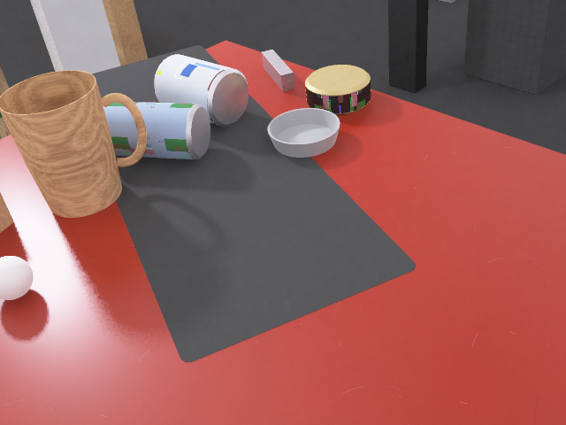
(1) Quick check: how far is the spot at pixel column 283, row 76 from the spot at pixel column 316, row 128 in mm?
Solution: 125 millimetres
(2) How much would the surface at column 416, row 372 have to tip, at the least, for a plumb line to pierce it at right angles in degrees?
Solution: 0°
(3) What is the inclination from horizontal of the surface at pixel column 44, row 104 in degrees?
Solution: 88°
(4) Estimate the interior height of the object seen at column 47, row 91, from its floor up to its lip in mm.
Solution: 126 millimetres
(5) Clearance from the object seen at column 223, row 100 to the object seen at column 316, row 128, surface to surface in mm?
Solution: 63 millimetres
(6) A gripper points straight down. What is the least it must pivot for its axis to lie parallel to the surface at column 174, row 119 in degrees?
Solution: 56°
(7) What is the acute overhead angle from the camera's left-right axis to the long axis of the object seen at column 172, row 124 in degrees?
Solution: 15°
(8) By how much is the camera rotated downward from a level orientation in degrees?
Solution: 37°
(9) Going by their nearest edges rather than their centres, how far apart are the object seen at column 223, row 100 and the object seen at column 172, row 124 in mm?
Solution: 12 millimetres
